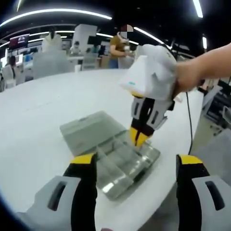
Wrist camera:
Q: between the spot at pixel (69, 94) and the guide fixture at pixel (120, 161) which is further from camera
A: The spot at pixel (69, 94).
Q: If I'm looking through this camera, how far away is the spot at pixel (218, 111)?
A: ~179.2 centimeters.
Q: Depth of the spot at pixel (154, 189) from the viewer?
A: ~18.2 centimeters.
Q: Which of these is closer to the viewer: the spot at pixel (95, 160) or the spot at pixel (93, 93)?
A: The spot at pixel (95, 160).
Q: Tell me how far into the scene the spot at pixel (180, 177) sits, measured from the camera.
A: ~6.7 centimeters.
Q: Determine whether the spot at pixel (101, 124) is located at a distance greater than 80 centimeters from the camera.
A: No.
